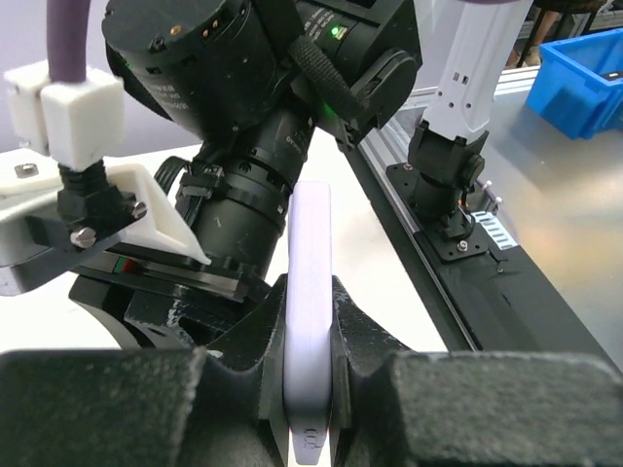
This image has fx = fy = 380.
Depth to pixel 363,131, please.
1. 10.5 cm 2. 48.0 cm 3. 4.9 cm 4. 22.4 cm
4. 22.4 cm

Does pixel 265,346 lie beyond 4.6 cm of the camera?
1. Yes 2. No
1. Yes

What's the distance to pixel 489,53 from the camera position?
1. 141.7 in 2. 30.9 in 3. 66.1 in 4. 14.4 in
4. 14.4 in

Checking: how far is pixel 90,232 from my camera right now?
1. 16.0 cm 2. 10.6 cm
2. 10.6 cm

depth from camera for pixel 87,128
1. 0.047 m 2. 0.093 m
2. 0.093 m

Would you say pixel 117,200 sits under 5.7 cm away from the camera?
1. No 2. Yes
1. No

